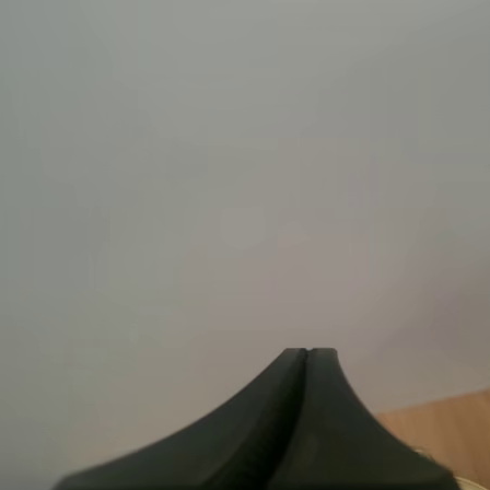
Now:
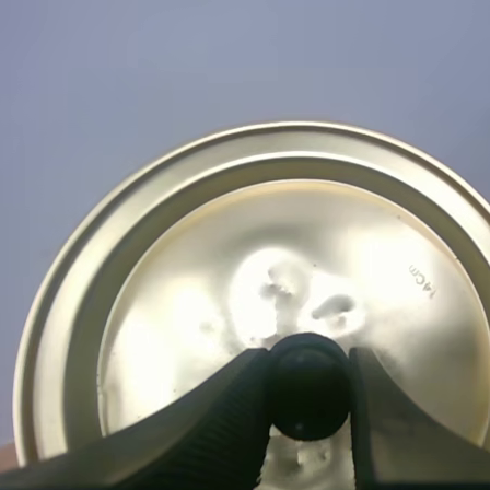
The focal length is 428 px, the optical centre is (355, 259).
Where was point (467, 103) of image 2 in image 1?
[473, 255]
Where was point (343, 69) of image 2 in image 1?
[393, 230]
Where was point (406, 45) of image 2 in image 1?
[432, 220]
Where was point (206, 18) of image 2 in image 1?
[321, 201]
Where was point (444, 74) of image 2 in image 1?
[456, 237]
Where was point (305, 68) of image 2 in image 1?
[371, 228]
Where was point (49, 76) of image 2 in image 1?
[235, 222]
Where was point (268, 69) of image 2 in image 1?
[349, 227]
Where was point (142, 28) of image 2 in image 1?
[288, 204]
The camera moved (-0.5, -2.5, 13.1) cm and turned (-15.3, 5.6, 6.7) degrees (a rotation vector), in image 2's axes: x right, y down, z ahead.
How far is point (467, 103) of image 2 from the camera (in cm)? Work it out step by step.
Same point in image 1: (473, 255)
Lens distortion: small
Without the rotation = (473, 255) rotated by (15.3, -5.6, -6.7) degrees = (425, 127)
Shift in x = 425 - 467 = -42 px
Pixels from centre = 425 - 355 = 70 px
Depth = (focal length * move right - pixels from centre * move ahead) / shift = (428 * (-0.5) - 70 * 13.1) / (-42) = (-214 - 917) / (-42) = -1131 / (-42) = 26.9 cm
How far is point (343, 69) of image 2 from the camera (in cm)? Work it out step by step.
Same point in image 1: (393, 230)
Lens distortion: small
Without the rotation = (393, 230) rotated by (15.3, -5.6, -6.7) degrees = (341, 109)
Shift in y = 109 - 69 = 40 px
Pixels from centre = 109 - 259 = -150 px
Depth = (focal length * move down - pixels from centre * move ahead) / shift = (428 * (-2.5) - (-150) * 13.1) / 40 = (-1070 - (-1965)) / 40 = 895 / 40 = 22.4 cm
